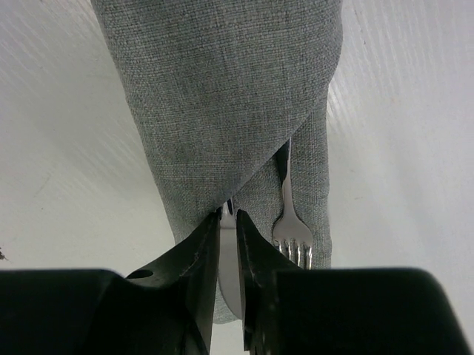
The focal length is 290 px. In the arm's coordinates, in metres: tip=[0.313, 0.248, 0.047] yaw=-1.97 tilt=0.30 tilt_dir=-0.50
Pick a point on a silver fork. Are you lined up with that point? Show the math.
Silver fork: pixel (292, 236)
Where the gripper would land: (228, 217)
Offset right in the image ≈ 0.035 m
Offset up in the image ≈ -0.018 m
Image right, in the arm's axes = (cos(yaw), sin(yaw)) = (cos(-1.97), sin(-1.97)) = (-0.389, -0.921)
Image up, in the arm's axes = (-sin(yaw), cos(yaw)) = (0.921, -0.389)
Move = offset right · image right + offset up · image up = 0.035 · (-0.389, -0.921) + (-0.018) · (0.921, -0.389) = (-0.030, -0.025) m
Goal = tip + move = (0.313, 0.248) + (-0.030, -0.025) = (0.283, 0.223) m
Length of the move = √((-0.030)² + (-0.025)²) = 0.039 m
Lined up (within 0.02 m)? 0.039 ≥ 0.02, so no
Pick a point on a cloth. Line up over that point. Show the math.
Cloth: pixel (226, 79)
Where the gripper would land: (228, 217)
Offset right in the image ≈ 0.002 m
Offset up in the image ≈ 0.068 m
Image right, in the arm's axes = (cos(yaw), sin(yaw)) = (cos(-1.97), sin(-1.97)) = (-0.389, -0.921)
Image up, in the arm's axes = (-sin(yaw), cos(yaw)) = (0.921, -0.389)
Move = offset right · image right + offset up · image up = 0.002 · (-0.389, -0.921) + 0.068 · (0.921, -0.389) = (0.062, -0.028) m
Goal = tip + move = (0.313, 0.248) + (0.062, -0.028) = (0.375, 0.220) m
Length of the move = √(0.062² + (-0.028)²) = 0.068 m
Lined up before the move (within 0.02 m)? 0.068 ≥ 0.02, so no
